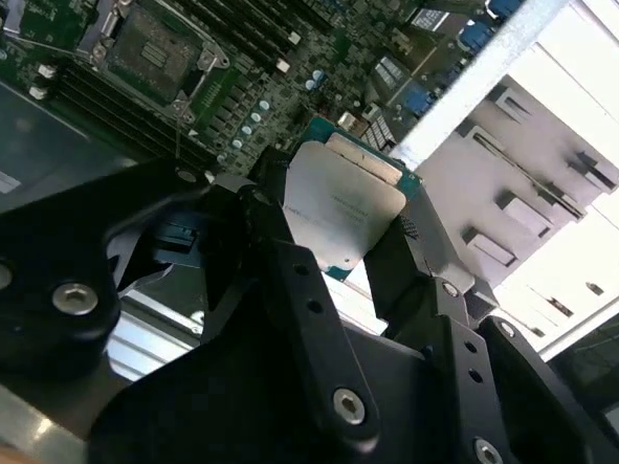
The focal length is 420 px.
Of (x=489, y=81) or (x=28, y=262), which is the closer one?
(x=28, y=262)

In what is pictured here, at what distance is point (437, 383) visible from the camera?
0.284 ft

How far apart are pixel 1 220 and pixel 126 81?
30.5 centimetres

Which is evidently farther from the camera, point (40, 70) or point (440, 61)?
point (40, 70)

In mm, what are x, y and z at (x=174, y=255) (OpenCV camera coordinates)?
(-34, 6, 105)

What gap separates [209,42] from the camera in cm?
31.8

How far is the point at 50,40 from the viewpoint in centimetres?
31.9

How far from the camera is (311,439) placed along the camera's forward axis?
0.197ft

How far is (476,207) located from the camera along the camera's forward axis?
401 millimetres

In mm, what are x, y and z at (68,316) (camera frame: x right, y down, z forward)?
(-35, 12, 60)

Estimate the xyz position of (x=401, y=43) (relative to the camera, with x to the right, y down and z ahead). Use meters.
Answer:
(0.058, -0.119, 0.257)

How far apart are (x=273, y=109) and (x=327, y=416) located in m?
0.315

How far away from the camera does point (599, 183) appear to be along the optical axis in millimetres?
363

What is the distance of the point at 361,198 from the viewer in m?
0.145

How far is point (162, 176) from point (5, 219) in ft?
0.122

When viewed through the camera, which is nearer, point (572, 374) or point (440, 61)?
point (440, 61)

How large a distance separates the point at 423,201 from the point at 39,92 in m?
0.327

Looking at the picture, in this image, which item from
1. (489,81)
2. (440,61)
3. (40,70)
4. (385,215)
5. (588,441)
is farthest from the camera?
(40,70)

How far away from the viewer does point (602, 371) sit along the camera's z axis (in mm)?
1594

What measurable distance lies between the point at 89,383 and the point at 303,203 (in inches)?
3.78

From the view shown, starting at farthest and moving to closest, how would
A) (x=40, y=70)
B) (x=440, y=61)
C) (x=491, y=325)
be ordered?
1. (x=40, y=70)
2. (x=440, y=61)
3. (x=491, y=325)

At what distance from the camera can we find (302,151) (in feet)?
0.449

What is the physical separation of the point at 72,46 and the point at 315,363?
1.178 feet
